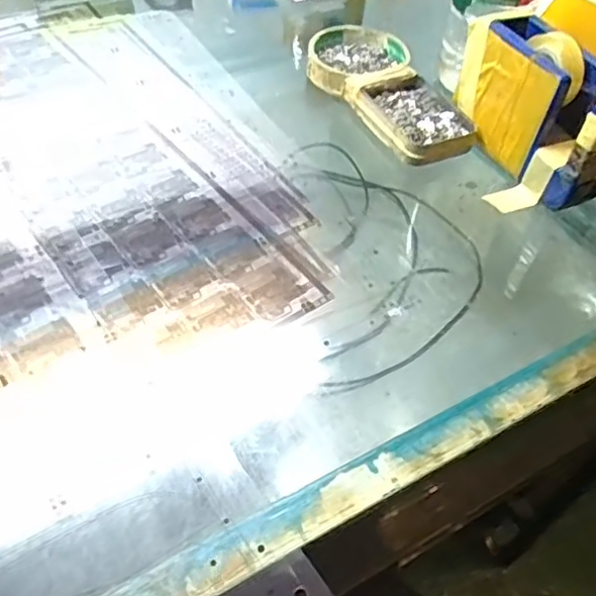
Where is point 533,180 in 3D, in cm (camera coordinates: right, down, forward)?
(16.4, -8.2, 42.7)

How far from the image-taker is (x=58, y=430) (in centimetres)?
29.0

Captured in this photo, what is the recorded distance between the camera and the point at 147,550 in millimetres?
258

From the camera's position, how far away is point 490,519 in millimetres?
1159

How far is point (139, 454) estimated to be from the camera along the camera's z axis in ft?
0.932

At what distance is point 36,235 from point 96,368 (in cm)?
10.8

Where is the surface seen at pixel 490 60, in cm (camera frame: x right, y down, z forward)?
(13.6, -16.9, 43.4)

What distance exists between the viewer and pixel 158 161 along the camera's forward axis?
0.426 m

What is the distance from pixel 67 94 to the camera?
47.2 centimetres

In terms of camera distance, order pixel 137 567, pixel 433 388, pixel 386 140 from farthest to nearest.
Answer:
pixel 433 388 → pixel 386 140 → pixel 137 567

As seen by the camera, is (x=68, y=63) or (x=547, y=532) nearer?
(x=68, y=63)

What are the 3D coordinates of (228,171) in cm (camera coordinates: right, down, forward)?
(-4.8, -8.8, 42.7)

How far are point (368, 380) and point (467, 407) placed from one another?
0.649 ft

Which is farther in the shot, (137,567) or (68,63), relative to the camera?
(68,63)

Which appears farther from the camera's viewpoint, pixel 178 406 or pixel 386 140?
pixel 386 140

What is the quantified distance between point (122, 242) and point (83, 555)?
0.601ft

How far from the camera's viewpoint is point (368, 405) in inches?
19.85

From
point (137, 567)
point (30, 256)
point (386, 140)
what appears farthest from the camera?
point (386, 140)

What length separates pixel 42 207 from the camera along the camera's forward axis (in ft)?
1.273

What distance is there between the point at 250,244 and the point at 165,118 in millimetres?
149

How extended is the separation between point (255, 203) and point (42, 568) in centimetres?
24.5

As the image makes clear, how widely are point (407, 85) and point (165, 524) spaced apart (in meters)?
0.392

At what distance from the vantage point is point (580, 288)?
62.7cm
